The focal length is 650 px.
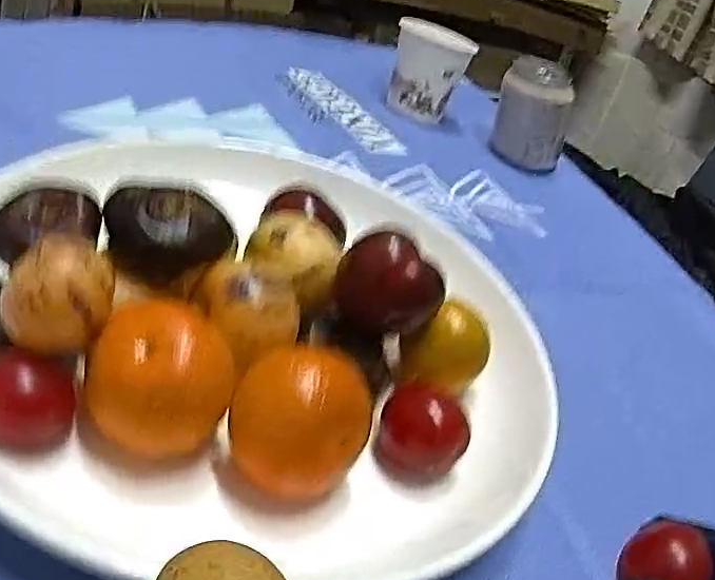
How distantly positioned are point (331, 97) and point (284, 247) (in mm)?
365

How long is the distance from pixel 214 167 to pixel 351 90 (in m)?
0.311

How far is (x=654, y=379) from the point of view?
1.200 ft

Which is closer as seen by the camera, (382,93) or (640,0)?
(382,93)

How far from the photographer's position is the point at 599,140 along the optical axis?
5.908 ft

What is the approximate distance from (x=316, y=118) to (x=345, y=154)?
64 millimetres

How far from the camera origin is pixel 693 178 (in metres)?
1.439

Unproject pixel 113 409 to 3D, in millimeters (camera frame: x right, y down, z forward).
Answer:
(-72, 34, 179)

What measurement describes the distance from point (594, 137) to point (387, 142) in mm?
1508

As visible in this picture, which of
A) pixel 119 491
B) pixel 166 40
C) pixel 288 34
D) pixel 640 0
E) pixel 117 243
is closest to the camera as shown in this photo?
pixel 119 491

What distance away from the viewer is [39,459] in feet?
0.597

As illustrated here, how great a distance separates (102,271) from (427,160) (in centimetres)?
36.8

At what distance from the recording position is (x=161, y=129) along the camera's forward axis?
42.9 centimetres

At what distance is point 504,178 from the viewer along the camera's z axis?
1.770 feet

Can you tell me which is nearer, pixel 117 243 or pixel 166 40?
pixel 117 243

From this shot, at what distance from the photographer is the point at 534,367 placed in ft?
0.883

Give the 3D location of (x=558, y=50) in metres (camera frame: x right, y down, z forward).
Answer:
(0.594, -0.708, 1.730)

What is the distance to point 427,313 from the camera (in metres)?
0.241

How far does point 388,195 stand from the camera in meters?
0.345

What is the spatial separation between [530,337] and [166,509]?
0.174 m

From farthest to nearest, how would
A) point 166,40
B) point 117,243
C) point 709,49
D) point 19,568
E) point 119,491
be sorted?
point 709,49 → point 166,40 → point 117,243 → point 119,491 → point 19,568

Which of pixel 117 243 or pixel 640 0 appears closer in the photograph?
pixel 117 243

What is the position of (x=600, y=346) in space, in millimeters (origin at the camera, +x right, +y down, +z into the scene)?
(146, 27, 370)
